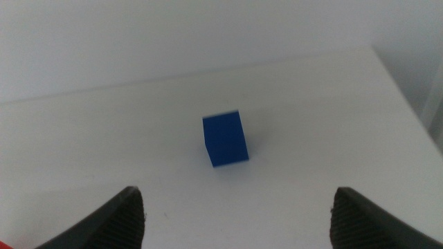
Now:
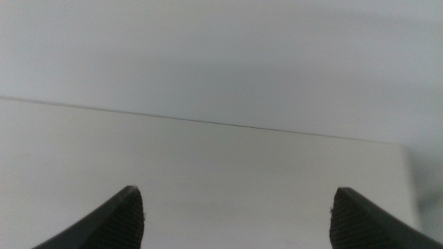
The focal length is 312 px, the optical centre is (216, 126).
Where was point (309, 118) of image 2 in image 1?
[259, 34]
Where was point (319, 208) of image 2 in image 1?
[287, 115]
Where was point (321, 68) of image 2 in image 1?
out of view
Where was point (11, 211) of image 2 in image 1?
out of view
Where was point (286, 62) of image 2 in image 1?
out of view
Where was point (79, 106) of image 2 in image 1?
[33, 94]
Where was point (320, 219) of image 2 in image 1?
[289, 125]
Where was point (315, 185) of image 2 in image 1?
[280, 97]
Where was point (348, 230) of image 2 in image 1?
on the gripper
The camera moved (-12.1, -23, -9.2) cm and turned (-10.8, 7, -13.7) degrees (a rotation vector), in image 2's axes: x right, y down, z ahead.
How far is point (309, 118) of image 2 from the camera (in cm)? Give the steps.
In image 1: (259, 34)
Lens distortion: small
With the camera's turn undone = (259, 34) rotated by (10.8, -7, 13.7) degrees = (252, -23)
Shift in y = -23 - 118 = -141 px
Pixels from centre = -23 - 126 = -149 px
Depth = (focal length · move down - pixels from centre · move ahead) / shift = (312 · (-23) - (-149) · (-9.2)) / (-141) = (-7176 - 1370.8) / (-141) = -8546.8 / (-141) = 60.6 cm
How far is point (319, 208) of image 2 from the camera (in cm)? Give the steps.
In image 1: (287, 115)
Lens distortion: small
With the camera's turn undone = (287, 115) rotated by (10.8, -7, 13.7) degrees = (257, 69)
Shift in y = 69 - 208 = -139 px
Pixels from centre = 69 - 126 = -57 px
Depth = (focal length · move down - pixels from centre · move ahead) / shift = (312 · (-23) - (-57) · (-9.2)) / (-139) = (-7176 - 524.4) / (-139) = -7700.4 / (-139) = 55.4 cm
